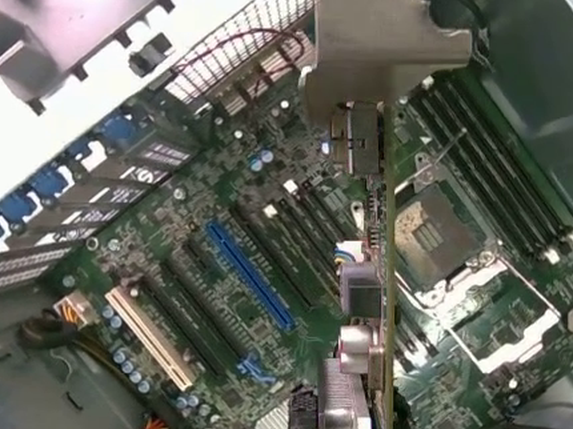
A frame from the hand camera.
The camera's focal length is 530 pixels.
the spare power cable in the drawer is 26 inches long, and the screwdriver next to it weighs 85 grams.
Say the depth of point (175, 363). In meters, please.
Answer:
0.360
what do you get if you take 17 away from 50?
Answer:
you get 33.
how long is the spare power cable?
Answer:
it's 26 inches long.
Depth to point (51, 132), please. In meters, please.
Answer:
0.222
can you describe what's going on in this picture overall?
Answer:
it's a view down into an open computer case with a green motherboard full of slots and small components. a circuit card with a metal bracket is seen edge-on in front of the board.
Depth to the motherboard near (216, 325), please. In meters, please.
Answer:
0.362
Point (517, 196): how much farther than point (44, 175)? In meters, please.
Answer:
0.107
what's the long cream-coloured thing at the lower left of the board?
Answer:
it's an expansion slot on the motherboard.
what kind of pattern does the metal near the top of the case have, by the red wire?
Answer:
it has a mesh pattern of lots of small holes.
